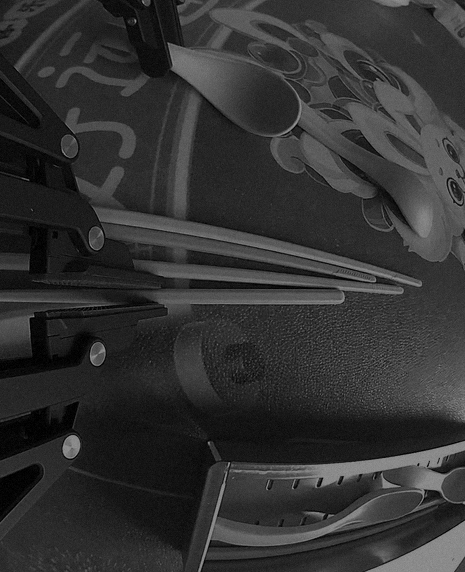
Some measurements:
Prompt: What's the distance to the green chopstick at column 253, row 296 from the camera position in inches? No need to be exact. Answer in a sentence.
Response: Along the camera's viewing axis, the green chopstick at column 253, row 296 is 5 inches out.

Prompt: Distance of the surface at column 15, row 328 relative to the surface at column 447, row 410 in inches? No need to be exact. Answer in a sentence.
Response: A straight line from the surface at column 447, row 410 to the surface at column 15, row 328 would be 12 inches long.

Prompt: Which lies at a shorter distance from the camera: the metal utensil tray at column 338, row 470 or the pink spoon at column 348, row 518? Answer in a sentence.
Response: In this photo, of the metal utensil tray at column 338, row 470 and the pink spoon at column 348, row 518, the one closer to the camera is the metal utensil tray.

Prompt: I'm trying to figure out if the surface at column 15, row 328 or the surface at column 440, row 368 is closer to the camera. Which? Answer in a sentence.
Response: Of the two, the surface at column 15, row 328 and the surface at column 440, row 368, the one nearest the camera is the surface at column 15, row 328.

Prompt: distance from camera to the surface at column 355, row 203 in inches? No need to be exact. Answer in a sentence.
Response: The distance from the camera to the surface at column 355, row 203 is 6 inches.

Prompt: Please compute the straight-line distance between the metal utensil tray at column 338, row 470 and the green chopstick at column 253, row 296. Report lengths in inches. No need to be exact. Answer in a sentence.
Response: In the real scene, the metal utensil tray at column 338, row 470 and the green chopstick at column 253, row 296 are separated by 3 inches, point to point.

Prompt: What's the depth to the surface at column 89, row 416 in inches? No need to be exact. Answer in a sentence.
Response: In this image, the depth of the surface at column 89, row 416 is roughly 4 inches.

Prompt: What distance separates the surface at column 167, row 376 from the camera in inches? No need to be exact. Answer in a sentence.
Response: The scene depth at the surface at column 167, row 376 is 5 inches.

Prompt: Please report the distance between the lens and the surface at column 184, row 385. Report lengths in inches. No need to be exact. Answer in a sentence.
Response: In this image, the depth of the surface at column 184, row 385 is roughly 5 inches.

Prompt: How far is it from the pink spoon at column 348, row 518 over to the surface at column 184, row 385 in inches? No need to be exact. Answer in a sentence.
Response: The straight-line distance between the pink spoon at column 348, row 518 and the surface at column 184, row 385 is 5 inches.

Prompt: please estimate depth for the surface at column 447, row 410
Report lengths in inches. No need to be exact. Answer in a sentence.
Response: Seen from the camera, the surface at column 447, row 410 lies at a depth of 7 inches.

